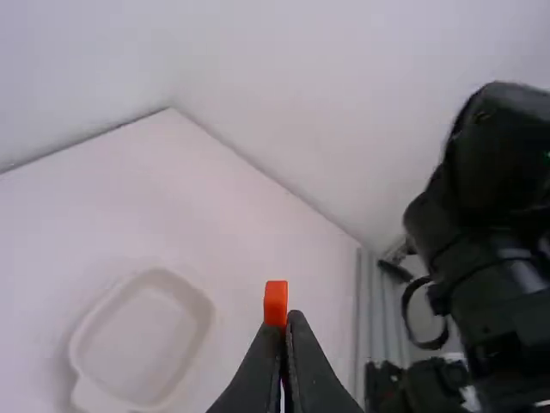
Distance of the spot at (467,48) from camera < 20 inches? no
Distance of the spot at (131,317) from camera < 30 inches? yes
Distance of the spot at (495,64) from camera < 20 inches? no
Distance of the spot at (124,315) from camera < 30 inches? yes
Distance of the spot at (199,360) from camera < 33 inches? yes
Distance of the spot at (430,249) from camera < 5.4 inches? no
